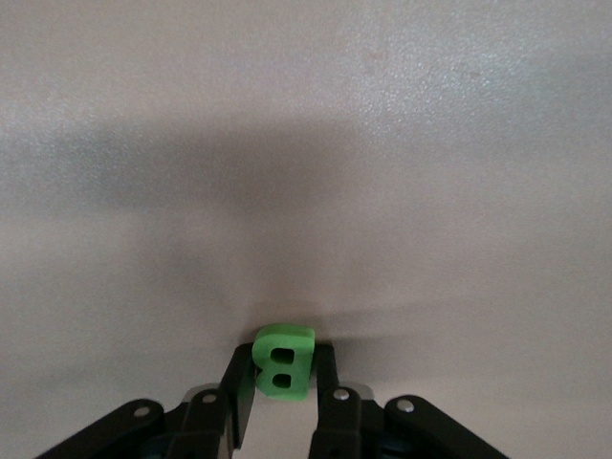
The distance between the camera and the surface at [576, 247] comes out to 14.4 cm.
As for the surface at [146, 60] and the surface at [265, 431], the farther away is the surface at [265, 431].
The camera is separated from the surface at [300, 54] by 12.6 cm.
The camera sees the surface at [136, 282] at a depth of 14.8 cm.
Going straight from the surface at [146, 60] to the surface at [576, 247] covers 17.4 cm.
